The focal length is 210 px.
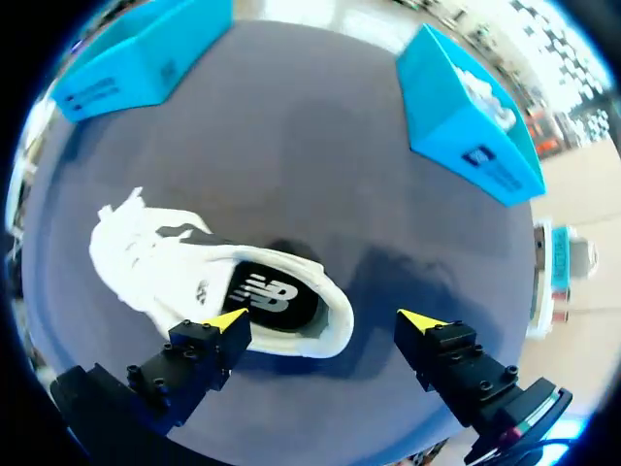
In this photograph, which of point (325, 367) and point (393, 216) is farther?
point (393, 216)

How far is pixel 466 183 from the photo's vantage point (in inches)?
12.82

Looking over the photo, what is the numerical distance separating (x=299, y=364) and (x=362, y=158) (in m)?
0.280

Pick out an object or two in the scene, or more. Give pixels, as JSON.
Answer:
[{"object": "dark insole", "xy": [267, 291]}]

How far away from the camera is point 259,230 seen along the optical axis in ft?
0.718

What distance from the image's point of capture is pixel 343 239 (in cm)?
24.3

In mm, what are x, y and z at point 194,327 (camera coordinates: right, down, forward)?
(-59, 41, 73)

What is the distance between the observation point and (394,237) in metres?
0.263

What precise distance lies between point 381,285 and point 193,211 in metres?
0.248

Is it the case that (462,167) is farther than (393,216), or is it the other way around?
(462,167)

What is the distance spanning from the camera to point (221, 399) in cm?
17.8

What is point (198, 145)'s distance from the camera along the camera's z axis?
206 mm

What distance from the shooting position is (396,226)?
0.265 metres

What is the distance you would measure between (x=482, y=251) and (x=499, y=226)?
4.56 inches

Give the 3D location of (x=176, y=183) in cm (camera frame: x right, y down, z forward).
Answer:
(-18.1, -6.7, 19.5)

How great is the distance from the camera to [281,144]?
0.772 feet

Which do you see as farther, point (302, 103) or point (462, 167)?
point (462, 167)

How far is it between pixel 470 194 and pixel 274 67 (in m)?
0.432
